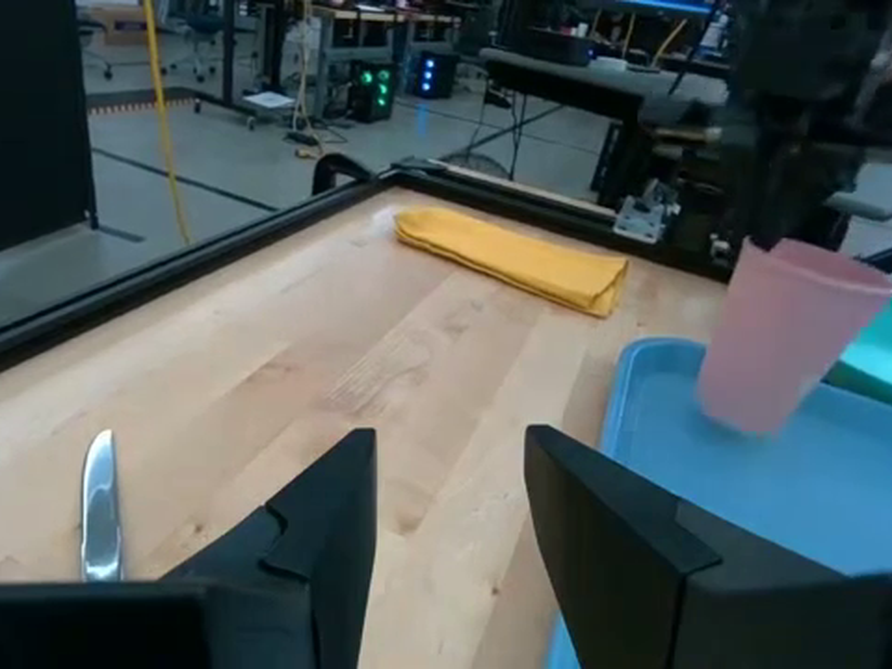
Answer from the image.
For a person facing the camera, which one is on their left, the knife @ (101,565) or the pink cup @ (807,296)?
the pink cup
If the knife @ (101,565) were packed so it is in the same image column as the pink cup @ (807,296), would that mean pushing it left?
no
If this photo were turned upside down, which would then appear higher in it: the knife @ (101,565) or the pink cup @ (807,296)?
the knife
